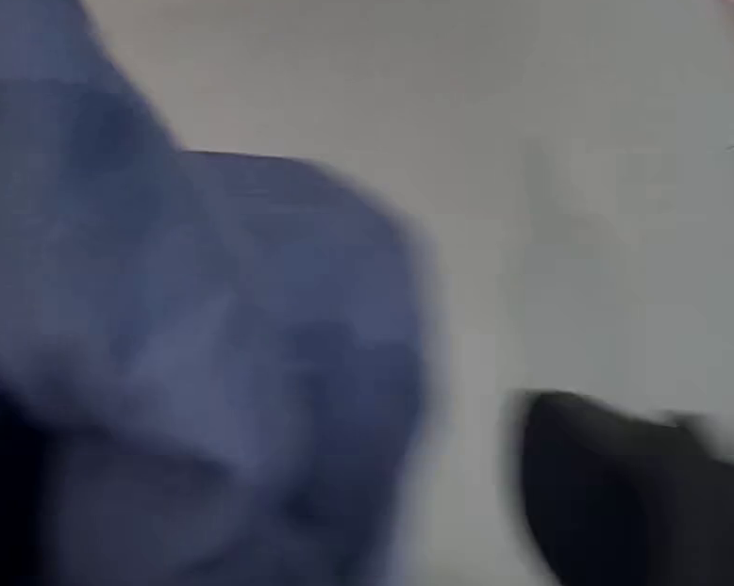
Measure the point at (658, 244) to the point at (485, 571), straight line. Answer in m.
roughly 0.218 metres
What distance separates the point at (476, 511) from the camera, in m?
roughly 0.207 metres
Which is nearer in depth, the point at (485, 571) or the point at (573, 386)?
the point at (485, 571)
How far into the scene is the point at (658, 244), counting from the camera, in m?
roughly 0.311 metres
